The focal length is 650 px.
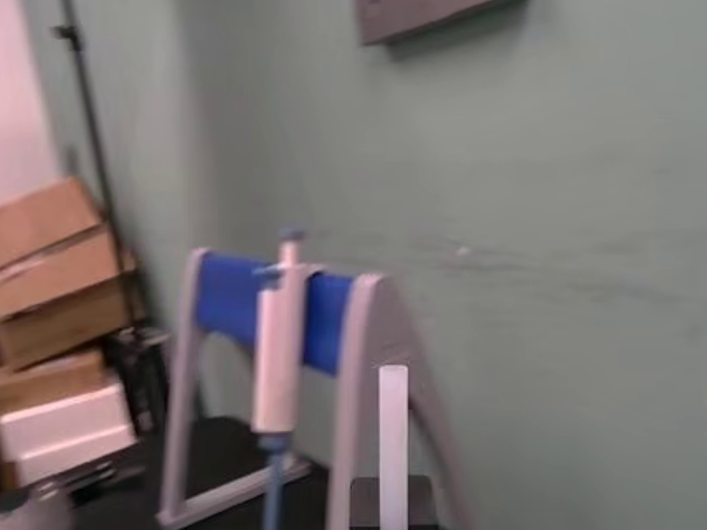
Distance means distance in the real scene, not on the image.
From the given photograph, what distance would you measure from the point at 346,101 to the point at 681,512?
0.69 metres

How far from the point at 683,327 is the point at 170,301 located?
138.8 centimetres

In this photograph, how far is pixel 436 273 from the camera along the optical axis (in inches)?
35.78

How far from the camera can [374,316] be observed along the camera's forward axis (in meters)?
0.42

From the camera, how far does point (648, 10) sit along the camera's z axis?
0.60m

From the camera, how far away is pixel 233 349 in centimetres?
157.8

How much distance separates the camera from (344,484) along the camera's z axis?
0.42m

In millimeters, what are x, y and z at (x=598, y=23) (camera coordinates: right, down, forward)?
(245, -242, 647)

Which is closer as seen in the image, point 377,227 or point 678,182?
point 678,182

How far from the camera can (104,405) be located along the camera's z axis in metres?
1.67

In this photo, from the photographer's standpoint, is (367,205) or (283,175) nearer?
(367,205)

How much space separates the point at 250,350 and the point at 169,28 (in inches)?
39.47

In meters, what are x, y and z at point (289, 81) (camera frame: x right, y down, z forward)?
(-0.107, -0.308, 1.091)

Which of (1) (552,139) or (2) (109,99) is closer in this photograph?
(1) (552,139)

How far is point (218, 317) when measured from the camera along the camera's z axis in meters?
0.59

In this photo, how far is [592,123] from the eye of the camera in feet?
2.21

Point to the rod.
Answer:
[390, 451]

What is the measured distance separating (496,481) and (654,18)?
0.62 metres
